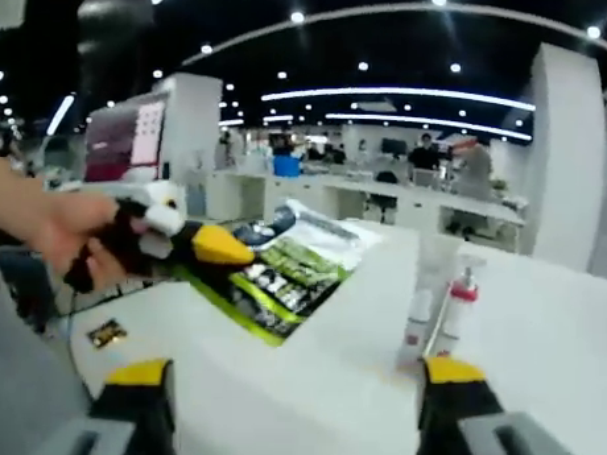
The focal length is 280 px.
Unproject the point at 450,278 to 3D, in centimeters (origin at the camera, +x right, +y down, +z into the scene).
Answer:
(18.7, 6.3, 31.1)

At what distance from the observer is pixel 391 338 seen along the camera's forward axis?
40.1 centimetres

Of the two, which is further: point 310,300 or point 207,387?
point 207,387

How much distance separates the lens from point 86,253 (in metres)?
0.195

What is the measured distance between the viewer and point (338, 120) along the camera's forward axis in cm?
558.2

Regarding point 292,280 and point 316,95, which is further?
point 316,95

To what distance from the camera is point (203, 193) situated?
407.9cm

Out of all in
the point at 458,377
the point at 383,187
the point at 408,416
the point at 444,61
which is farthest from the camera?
the point at 444,61

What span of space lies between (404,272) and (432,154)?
4.345 m

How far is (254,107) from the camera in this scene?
5.415m

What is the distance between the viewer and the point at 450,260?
310 mm

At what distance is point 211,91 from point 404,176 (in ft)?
11.958

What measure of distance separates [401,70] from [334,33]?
4.852 ft

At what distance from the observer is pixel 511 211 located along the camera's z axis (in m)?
2.309

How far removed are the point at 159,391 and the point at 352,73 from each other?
17.490ft

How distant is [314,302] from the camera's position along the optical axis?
194 mm

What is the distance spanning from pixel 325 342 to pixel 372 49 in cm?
428.7

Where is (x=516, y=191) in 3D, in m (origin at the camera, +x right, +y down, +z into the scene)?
(4.314, -0.773, 4.341)

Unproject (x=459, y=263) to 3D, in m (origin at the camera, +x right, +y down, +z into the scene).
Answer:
(0.196, 0.043, 0.304)

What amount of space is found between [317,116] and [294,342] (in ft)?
19.136

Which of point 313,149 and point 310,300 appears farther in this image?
point 313,149

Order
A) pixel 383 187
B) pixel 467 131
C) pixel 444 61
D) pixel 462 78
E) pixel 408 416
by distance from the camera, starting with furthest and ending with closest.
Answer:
pixel 467 131
pixel 462 78
pixel 444 61
pixel 383 187
pixel 408 416

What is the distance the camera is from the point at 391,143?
536.7cm
